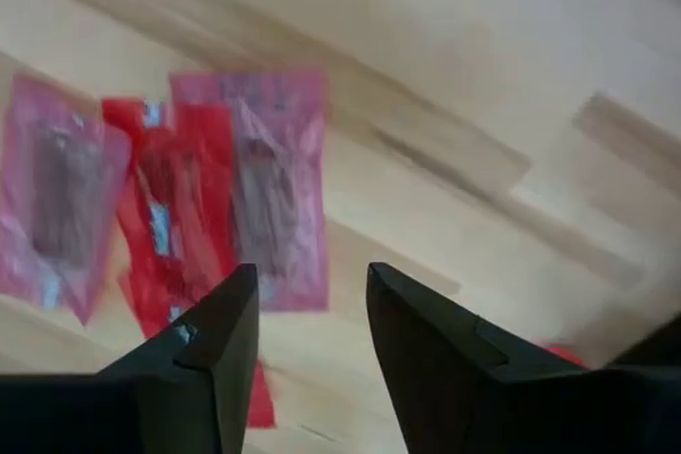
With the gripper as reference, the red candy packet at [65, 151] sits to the left.
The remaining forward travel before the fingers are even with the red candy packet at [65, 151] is 7.7 centimetres.
